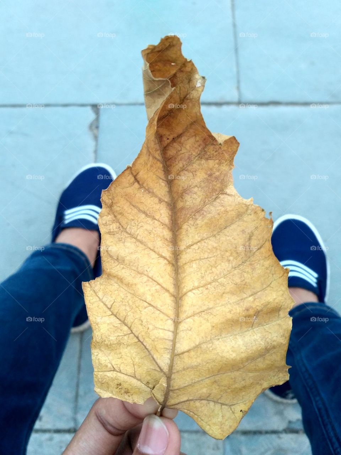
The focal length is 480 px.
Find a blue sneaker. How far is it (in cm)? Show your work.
Position in the image: (302, 269)
Opposite edges: (290, 401), (302, 217)
Apparent span = √((302 - 290)² + (401 - 217)²) = 184 px
Actual span ≈ 23.6 cm
Depth = focal length × actual span / apparent span = 480 × 23.6 / 184 = 61.6 cm
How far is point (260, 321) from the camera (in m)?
0.245
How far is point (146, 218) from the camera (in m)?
0.239
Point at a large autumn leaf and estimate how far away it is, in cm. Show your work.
Position in the image: (184, 268)
Opposite edges: (165, 39), (212, 435)
Apparent span = √((212 - 165)² + (435 - 39)²) = 399 px
Actual span ≈ 20.2 cm
Depth = focal length × actual span / apparent span = 480 × 20.2 / 399 = 24.3 cm
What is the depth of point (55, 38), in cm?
65.1
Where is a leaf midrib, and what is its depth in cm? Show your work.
Position in the image: (178, 279)
Opposite edges: (157, 133), (159, 413)
Apparent span = √((159 - 157)² + (413 - 133)²) = 280 px
Actual span ≈ 14.4 cm
Depth = focal length × actual span / apparent span = 480 × 14.4 / 280 = 24.7 cm
